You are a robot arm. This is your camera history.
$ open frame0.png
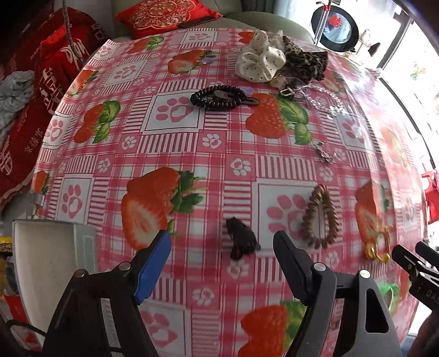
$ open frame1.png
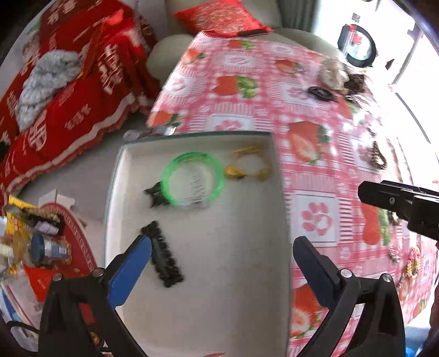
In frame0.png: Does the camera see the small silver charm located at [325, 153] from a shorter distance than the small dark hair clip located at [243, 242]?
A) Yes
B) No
B
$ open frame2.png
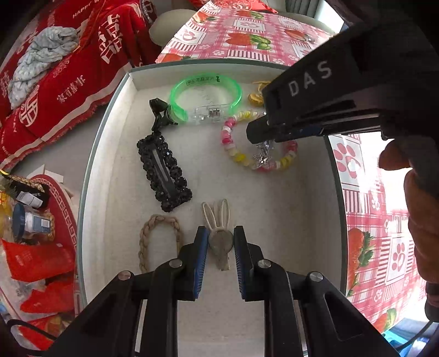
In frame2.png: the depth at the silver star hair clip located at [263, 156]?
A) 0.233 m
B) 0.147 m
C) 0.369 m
B
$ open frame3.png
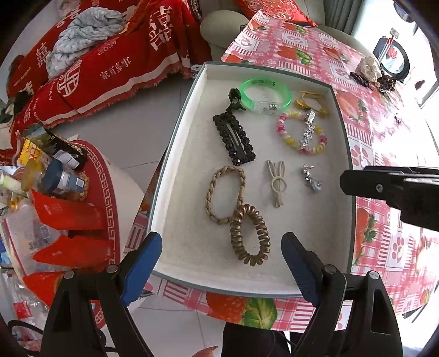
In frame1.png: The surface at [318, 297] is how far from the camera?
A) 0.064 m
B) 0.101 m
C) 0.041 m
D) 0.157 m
A
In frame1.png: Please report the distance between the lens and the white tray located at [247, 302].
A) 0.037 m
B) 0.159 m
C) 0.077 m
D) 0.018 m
B
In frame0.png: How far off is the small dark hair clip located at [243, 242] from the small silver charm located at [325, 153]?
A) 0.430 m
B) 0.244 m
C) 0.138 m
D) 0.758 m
C
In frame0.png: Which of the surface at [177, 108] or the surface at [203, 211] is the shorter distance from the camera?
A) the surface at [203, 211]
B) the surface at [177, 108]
A
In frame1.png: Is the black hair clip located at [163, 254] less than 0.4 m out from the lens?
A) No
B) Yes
B
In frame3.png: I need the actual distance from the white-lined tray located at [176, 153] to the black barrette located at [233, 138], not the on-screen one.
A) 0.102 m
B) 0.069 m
B
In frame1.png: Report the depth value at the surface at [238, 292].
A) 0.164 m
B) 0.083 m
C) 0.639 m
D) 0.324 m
A
